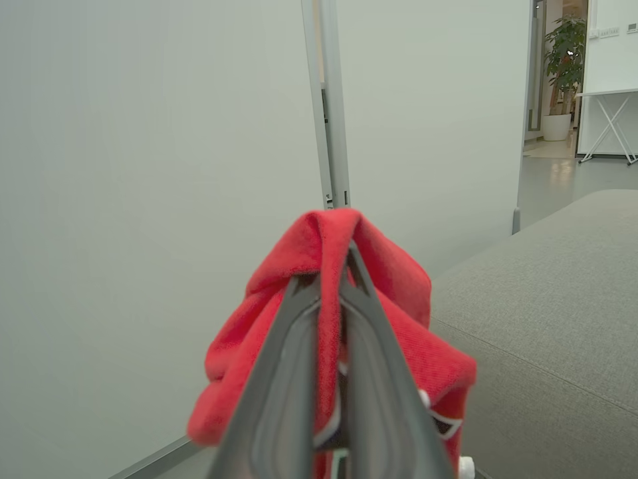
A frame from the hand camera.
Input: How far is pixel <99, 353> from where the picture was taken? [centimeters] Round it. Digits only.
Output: 53
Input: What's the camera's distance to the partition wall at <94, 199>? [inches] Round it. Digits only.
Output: 19
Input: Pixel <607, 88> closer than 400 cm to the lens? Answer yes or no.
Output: Yes
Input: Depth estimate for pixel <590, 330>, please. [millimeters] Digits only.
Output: 428
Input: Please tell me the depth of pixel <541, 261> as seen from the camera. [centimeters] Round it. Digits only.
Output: 60
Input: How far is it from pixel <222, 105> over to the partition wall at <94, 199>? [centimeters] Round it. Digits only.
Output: 25
